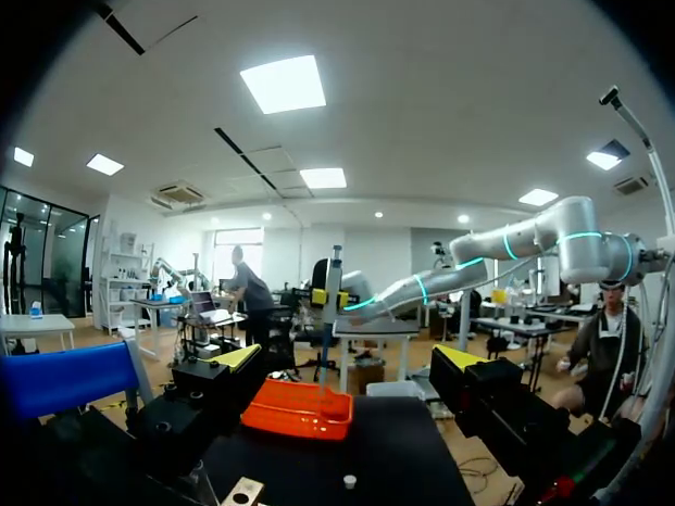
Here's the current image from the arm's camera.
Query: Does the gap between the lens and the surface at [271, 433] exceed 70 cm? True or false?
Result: false
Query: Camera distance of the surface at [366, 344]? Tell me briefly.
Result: Maybe 374 cm.
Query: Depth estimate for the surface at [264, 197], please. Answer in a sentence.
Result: It's 399 cm away.
